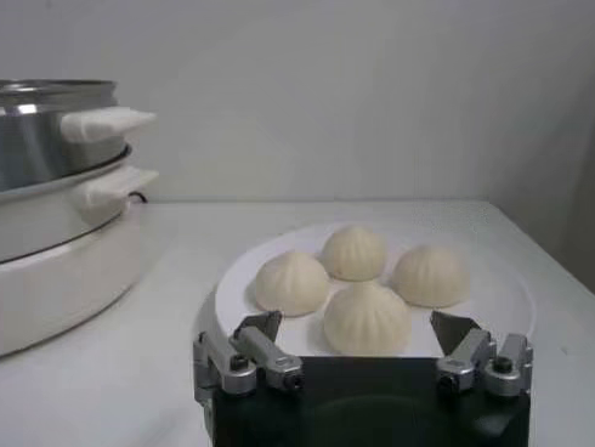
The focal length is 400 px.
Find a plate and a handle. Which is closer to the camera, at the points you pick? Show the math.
Plate: pixel (499, 306), depth: about 39.0 cm
Handle: pixel (89, 126), depth: about 33.2 cm
Comparison: 33.2 < 39.0
Answer: handle
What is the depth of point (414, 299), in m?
0.413
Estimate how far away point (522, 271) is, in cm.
49.2
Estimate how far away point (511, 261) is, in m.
0.516
